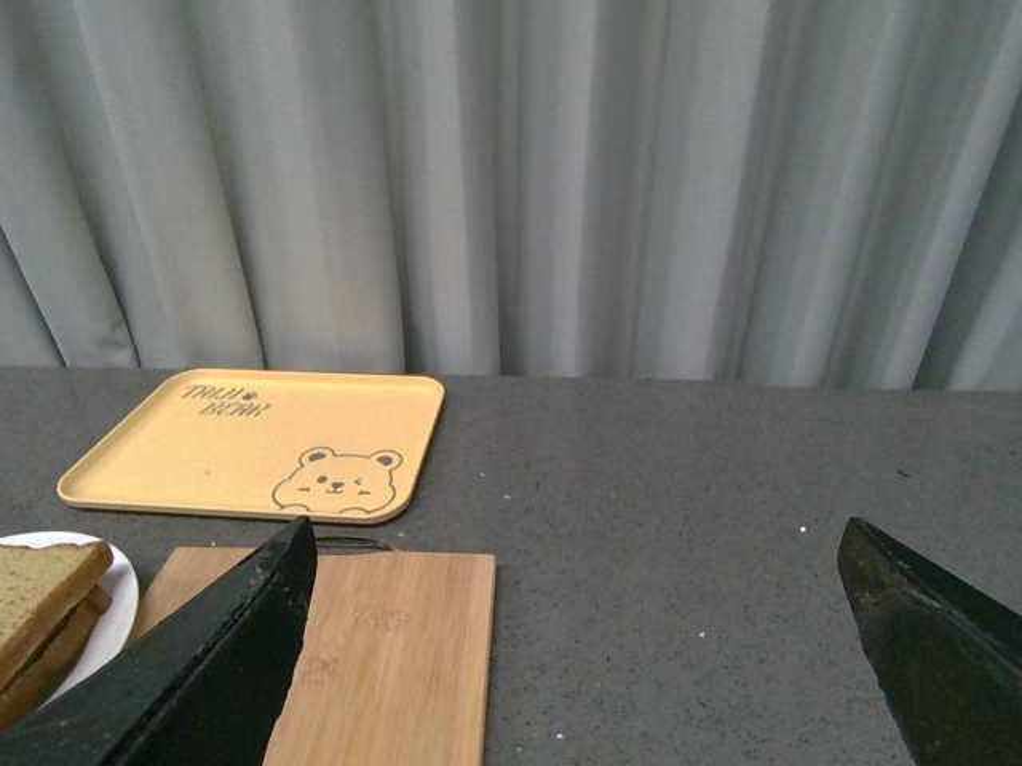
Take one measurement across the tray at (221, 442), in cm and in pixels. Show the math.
Physical span ~ 31.4 cm
Opposite edges: (103, 439), (425, 451)
Span in the image = sqrt((425 - 103)**2 + (451 - 439)**2) = 322 px
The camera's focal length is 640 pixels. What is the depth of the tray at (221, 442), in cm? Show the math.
Distance from the camera = focal length * physical span / span in the image = 640 * 31.4 / 322 = 62.4 cm
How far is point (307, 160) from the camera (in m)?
0.603
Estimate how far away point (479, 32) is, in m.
0.570
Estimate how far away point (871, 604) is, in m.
0.092
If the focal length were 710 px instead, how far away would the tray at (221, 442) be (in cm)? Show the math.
Distance from the camera = focal length * physical span / span in the image = 710 * 31.4 / 322 = 69.2 cm
